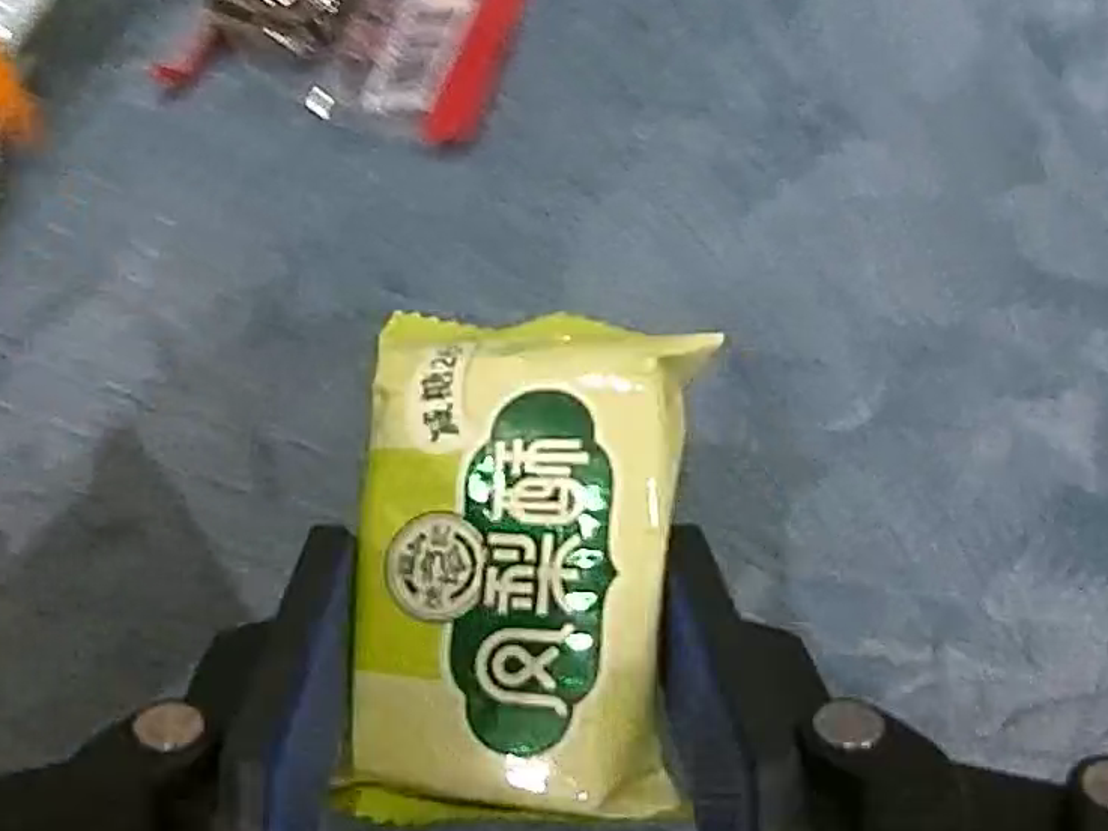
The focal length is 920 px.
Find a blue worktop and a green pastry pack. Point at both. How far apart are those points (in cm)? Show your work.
Blue worktop: pixel (1029, 119), depth ~ 18.6 cm
Green pastry pack: pixel (525, 585), depth ~ 10.7 cm
Difference across the image ~ 14.2 cm
Depth difference = 18.6 - 10.7 = 7.9 cm
Total distance = sqrt(difference across the image**2 + depth difference**2) = sqrt(14.2**2 + 7.9**2) = 16.2 cm
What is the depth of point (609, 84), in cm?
20.4
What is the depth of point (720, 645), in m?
0.09
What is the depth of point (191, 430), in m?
0.18
